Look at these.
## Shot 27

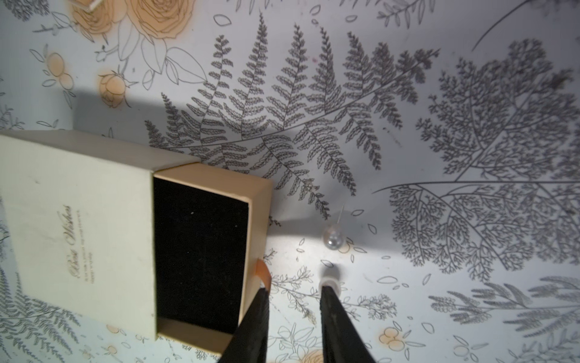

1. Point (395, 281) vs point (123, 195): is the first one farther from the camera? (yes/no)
yes
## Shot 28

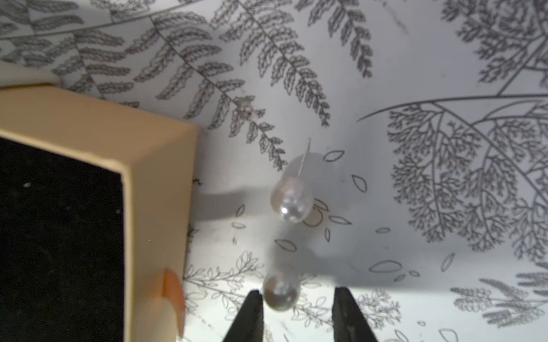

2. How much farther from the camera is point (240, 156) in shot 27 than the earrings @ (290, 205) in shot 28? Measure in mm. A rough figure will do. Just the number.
26
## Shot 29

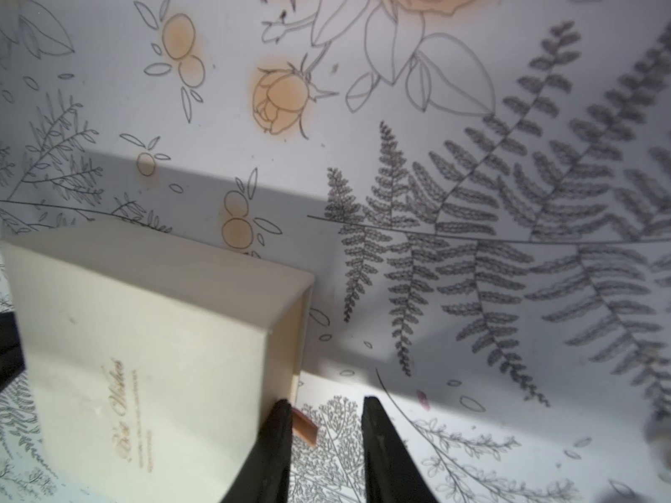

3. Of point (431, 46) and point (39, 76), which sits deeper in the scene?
point (39, 76)
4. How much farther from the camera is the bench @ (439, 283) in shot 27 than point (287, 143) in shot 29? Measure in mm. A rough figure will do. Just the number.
25
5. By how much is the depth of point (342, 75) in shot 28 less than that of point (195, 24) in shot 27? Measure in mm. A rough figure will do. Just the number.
25
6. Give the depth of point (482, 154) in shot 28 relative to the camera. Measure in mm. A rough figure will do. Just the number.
81
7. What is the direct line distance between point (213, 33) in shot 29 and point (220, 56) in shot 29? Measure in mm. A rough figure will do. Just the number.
6
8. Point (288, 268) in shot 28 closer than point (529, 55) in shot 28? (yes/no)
no
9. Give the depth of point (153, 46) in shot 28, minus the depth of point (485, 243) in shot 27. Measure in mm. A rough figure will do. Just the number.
-23
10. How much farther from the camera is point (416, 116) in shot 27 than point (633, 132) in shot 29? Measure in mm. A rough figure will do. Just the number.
26
